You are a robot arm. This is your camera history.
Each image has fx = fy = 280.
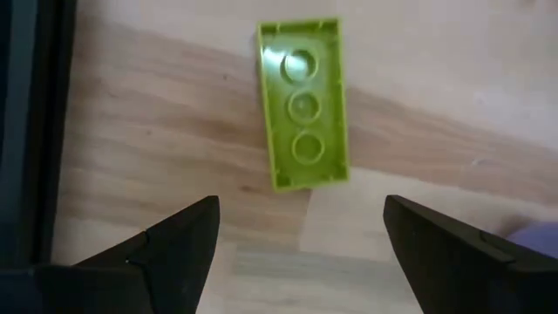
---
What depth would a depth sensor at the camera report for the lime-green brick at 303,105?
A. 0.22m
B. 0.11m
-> B
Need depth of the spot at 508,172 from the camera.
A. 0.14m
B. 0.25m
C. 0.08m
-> A
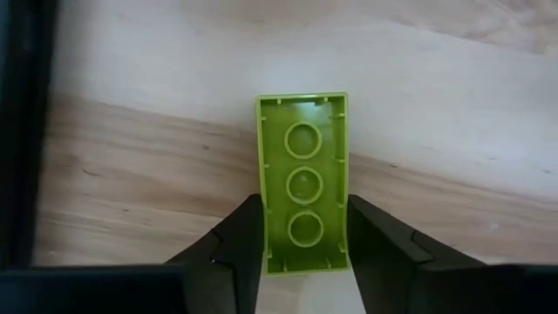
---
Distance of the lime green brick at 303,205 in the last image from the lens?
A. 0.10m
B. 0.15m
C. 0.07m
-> A
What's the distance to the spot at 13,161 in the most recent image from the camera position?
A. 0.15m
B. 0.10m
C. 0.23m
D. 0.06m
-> B
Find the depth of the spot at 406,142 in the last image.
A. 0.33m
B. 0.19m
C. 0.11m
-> C
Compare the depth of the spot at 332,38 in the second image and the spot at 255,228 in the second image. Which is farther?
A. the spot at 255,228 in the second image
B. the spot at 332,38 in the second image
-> B
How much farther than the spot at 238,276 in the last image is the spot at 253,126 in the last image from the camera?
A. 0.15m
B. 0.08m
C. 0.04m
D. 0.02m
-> C
